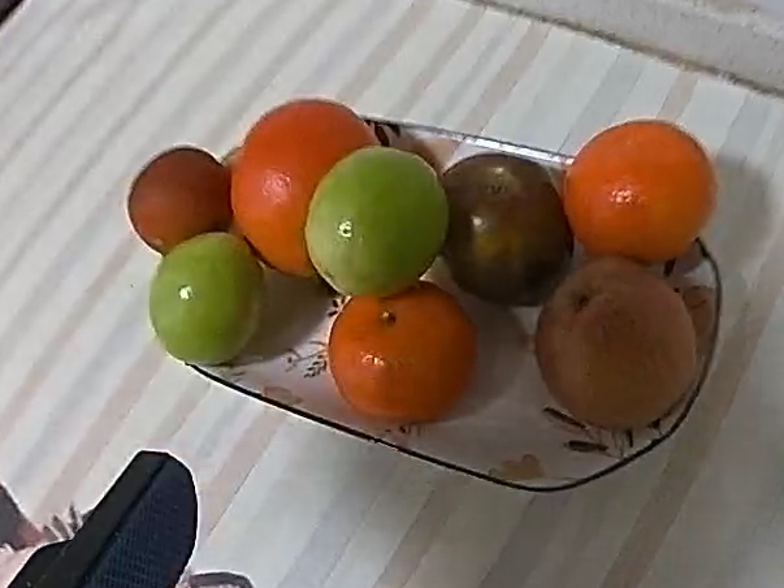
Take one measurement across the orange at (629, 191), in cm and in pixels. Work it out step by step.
Real size ≈ 6.5 cm
Endpoints: (563, 191), (715, 191)
Size in pixels = 715 - 563 = 152 px
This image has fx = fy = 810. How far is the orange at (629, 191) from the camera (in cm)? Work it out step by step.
Depth = focal length · real size / size in pixels = 810 · 6.5 / 152 = 34.6 cm
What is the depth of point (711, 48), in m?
0.432
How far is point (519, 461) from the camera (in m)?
0.331
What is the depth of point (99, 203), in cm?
46.8
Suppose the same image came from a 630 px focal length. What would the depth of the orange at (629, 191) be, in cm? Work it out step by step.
Depth = focal length · real size / size in pixels = 630 · 6.5 / 152 = 26.9 cm
